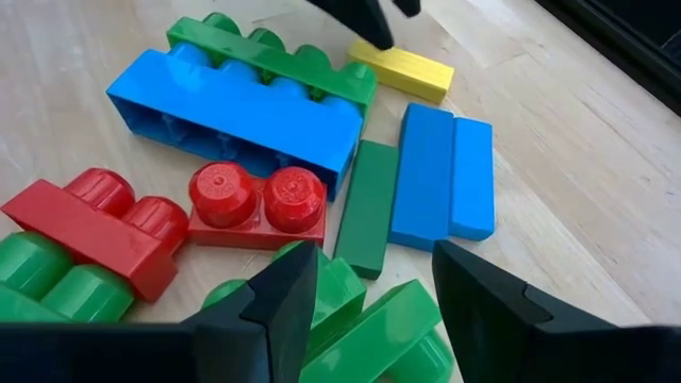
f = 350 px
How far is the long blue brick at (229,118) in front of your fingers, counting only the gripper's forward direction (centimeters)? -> Looks like 8.0 centimetres.
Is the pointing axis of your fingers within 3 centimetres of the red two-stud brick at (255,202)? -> no
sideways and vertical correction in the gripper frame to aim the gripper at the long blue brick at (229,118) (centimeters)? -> Shift 6.8 centimetres to the left and 3.0 centimetres up.
